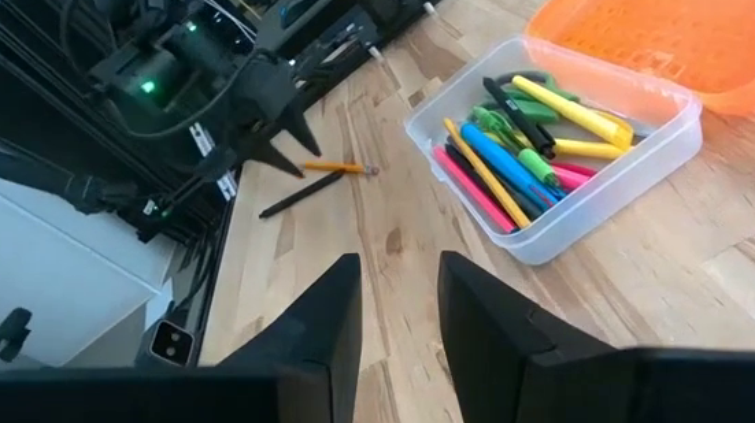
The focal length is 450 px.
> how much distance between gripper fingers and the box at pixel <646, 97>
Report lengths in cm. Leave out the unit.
24
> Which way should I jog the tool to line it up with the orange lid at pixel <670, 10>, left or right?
right
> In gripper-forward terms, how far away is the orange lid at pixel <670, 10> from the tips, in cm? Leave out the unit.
26
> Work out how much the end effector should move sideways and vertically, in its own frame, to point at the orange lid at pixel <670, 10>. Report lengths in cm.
right: 22 and up: 7
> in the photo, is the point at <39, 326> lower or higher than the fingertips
lower
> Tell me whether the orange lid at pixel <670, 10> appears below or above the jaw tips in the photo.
above
